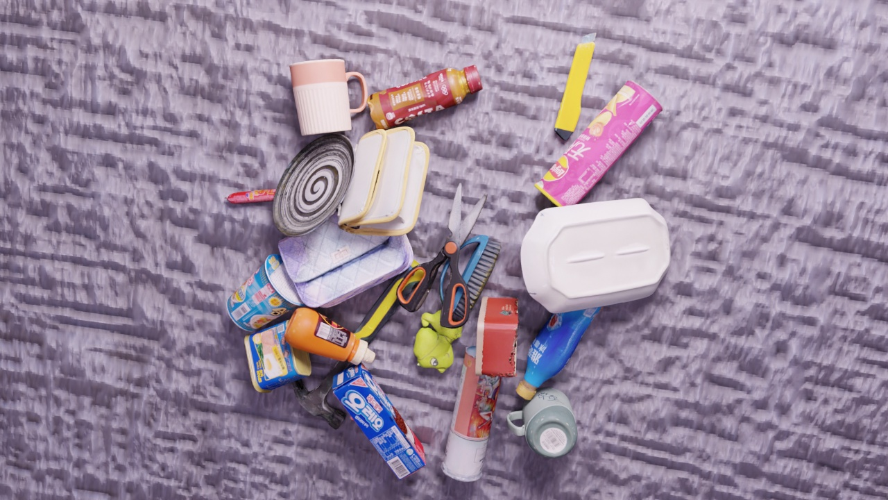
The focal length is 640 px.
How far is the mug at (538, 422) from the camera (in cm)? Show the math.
Opposite edges: (531, 399), (570, 450)
Real span: about 10.5 cm
Span in pixels = sqrt((570 - 531)^2 + (450 - 399)^2) = 64 px
Depth = focal length * real span / span in pixels = 640 * 10.5 / 64 = 105.0 cm
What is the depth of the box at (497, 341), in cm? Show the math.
Opposite edges: (499, 297), (495, 376)
Real span: about 12.2 cm
Span in pixels = sqrt((499 - 495)^2 + (376 - 297)^2) = 79 px
Depth = focal length * real span / span in pixels = 640 * 12.2 / 79 = 98.8 cm
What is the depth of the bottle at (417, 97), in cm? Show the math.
Opposite edges: (370, 115), (480, 77)
Real span: about 18.0 cm
Span in pixels = sqrt((480 - 370)^2 + (115 - 77)^2) = 116 px
Depth = focal length * real span / span in pixels = 640 * 18.0 / 116 = 99.3 cm
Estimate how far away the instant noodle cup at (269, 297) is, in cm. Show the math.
Opposite edges: (227, 311), (289, 278)
Real span: about 11.6 cm
Span in pixels = sqrt((289 - 227)^2 + (311 - 278)^2) = 70 px
Depth = focal length * real span / span in pixels = 640 * 11.6 / 70 = 106.1 cm
